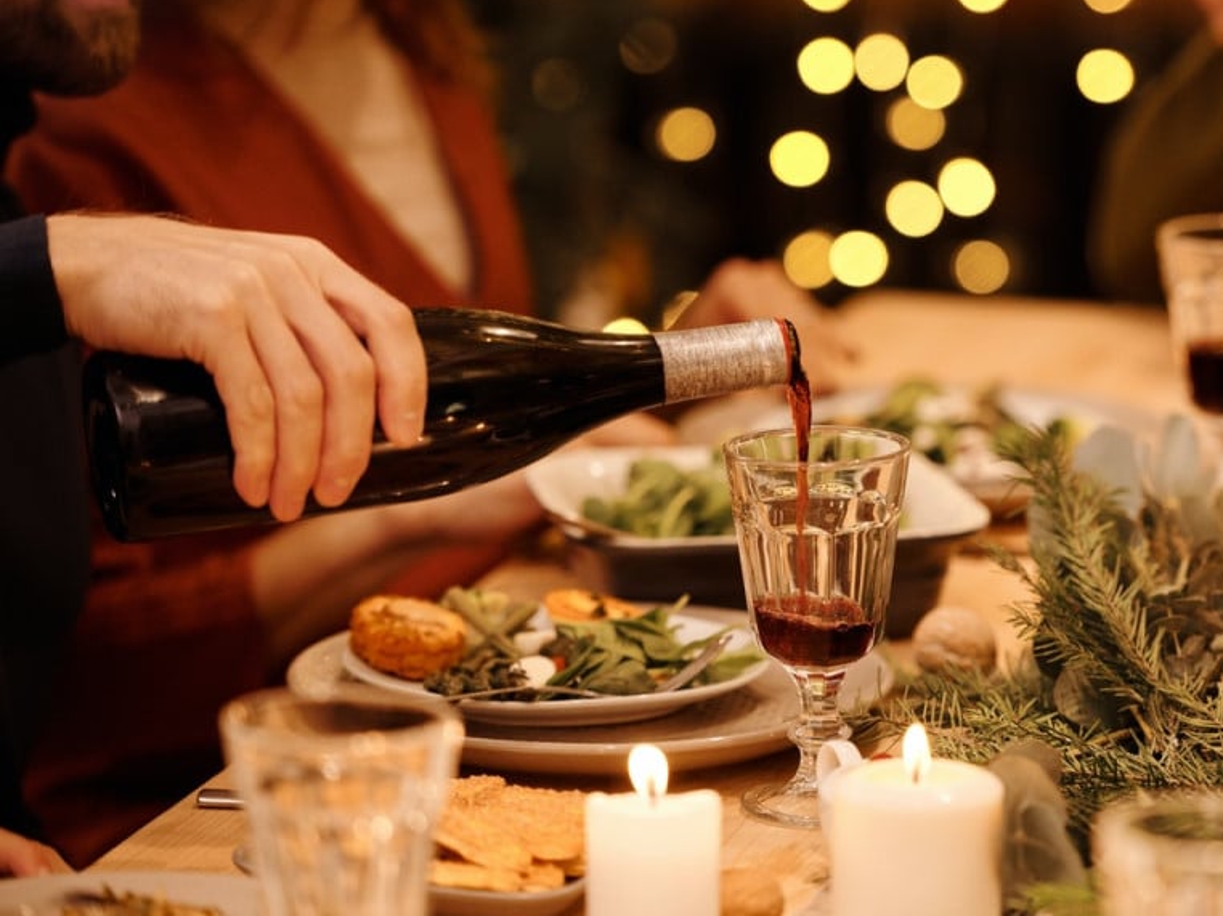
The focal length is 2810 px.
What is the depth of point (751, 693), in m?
1.25
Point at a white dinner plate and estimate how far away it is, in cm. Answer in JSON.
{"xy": [612, 743], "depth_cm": 117.4}
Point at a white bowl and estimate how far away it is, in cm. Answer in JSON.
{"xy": [716, 555], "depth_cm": 139.2}
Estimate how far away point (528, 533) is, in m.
1.62
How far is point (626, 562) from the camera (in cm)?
138.5
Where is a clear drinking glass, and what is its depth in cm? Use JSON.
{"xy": [814, 575], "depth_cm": 112.4}
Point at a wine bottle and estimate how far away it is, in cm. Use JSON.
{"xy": [461, 433], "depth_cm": 119.7}
